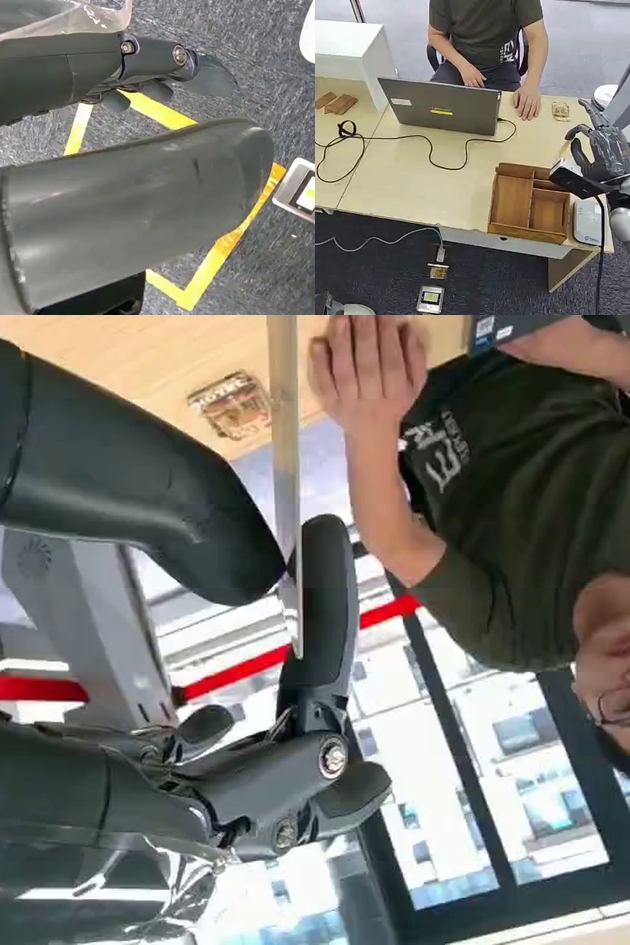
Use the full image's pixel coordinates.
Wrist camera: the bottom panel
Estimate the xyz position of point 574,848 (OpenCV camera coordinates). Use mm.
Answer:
(1279, 1083, 2847)

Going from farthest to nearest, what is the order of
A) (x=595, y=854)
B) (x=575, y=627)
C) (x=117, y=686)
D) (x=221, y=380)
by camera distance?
1. (x=595, y=854)
2. (x=117, y=686)
3. (x=575, y=627)
4. (x=221, y=380)

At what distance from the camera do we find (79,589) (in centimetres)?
119.4

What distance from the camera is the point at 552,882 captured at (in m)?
2.816

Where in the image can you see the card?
(284, 447)

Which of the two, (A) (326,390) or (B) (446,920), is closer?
(A) (326,390)

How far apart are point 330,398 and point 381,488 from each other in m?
0.145

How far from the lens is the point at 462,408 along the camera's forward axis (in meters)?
0.924

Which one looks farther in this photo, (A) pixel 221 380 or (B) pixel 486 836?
(B) pixel 486 836

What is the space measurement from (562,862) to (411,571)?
2646 millimetres

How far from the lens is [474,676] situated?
3.112 meters

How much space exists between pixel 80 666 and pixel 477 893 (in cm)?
255.2

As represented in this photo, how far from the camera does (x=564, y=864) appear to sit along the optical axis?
9.344ft

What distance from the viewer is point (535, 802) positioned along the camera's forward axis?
2.928 meters

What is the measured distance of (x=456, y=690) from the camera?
312.5 cm

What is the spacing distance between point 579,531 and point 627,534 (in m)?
0.061

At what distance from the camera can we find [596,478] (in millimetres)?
830

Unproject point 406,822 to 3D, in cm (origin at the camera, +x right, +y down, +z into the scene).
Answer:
(49.1, 104.5, 309.8)
